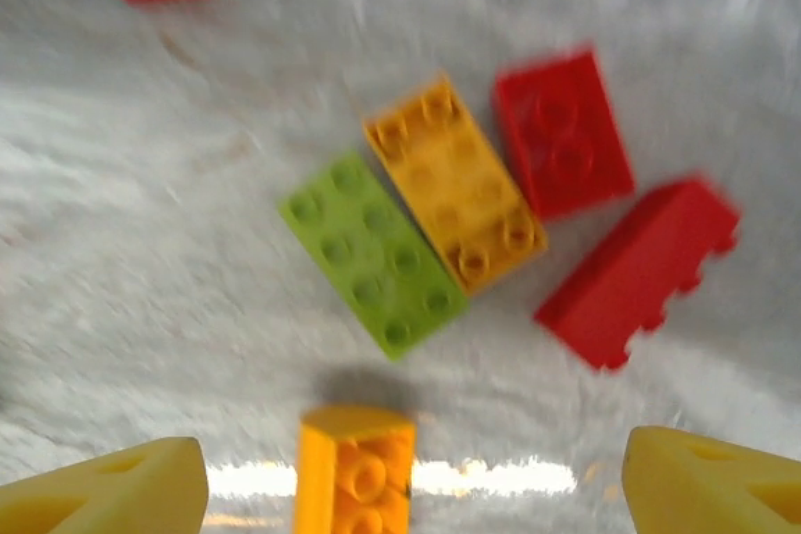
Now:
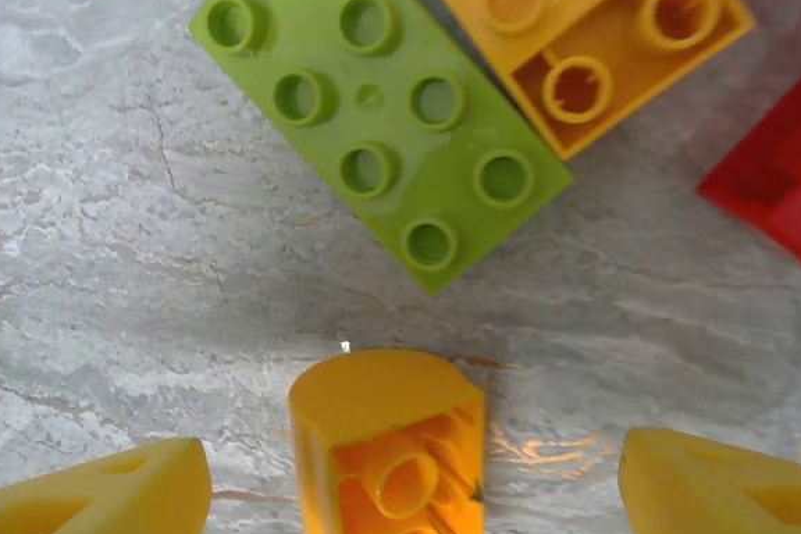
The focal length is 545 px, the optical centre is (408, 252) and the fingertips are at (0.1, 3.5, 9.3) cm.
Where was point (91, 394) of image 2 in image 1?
[115, 437]
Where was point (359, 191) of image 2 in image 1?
[361, 302]
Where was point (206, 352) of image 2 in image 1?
[221, 405]
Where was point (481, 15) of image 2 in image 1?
[431, 223]
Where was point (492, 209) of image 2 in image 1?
[430, 316]
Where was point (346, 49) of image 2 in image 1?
[363, 230]
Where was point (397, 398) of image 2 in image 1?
[365, 426]
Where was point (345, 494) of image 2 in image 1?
[334, 480]
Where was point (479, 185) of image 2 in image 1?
[424, 303]
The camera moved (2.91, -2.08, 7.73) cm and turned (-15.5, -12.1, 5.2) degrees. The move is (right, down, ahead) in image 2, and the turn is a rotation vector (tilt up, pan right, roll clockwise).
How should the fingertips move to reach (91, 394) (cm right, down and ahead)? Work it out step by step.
In image 1: (115, 437)
Lens distortion: small
Corrected for the turn = (115, 437) rotated by (15.5, 12.1, -5.2) degrees = (270, 292)
Shift in x = 270 - 91 = 179 px
Pixels from centre = 270 - 408 = -138 px
Depth = (focal length × move right - pixels from centre × move ahead) / shift = (545 × 2.91 - (-138) × 7.73) / 179 = (1585.95 - (-1066.74)) / 179 = 2652.69 / 179 = 14.8 cm
Right of the camera = (x - centre x) × depth / focal length = (91 - 408) × 14.8 / 545 = -8.6 cm
Down from the camera = (y - centre y) × depth / focal length = (394 - 252) × 14.8 / 545 = 3.9 cm
From the fingertips = (right, down, depth) - fingertips = (-8.6, 3.9, 14.8) - (0.1, 3.5, 9.3) = (-8.7, 0.4, 5.5) cm
Between the fingers? no
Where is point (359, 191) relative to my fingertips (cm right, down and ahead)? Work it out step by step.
In image 1: (361, 302)
Lens distortion: small
Corrected for the turn = (361, 302) rotated by (15.5, 12.1, -5.2) degrees = (475, 152)
Shift in x = 475 - 359 = 116 px
Pixels from centre = 475 - 408 = 67 px
Depth = (focal length × move right - pixels from centre × move ahead) / shift = (545 × 2.91 - 67 × 7.73) / 116 = (1585.95 - 517.91) / 116 = 1068.04 / 116 = 9.2 cm
Right of the camera = (x - centre x) × depth / focal length = (359 - 408) × 9.2 / 545 = -0.8 cm
Down from the camera = (y - centre y) × depth / focal length = (191 - 252) × 9.2 / 545 = -1.0 cm
From the fingertips = (right, down, depth) - fingertips = (-0.8, -1.0, 9.2) - (0.1, 3.5, 9.3) = (-0.9, -4.5, -0.1) cm
Between the fingers? no
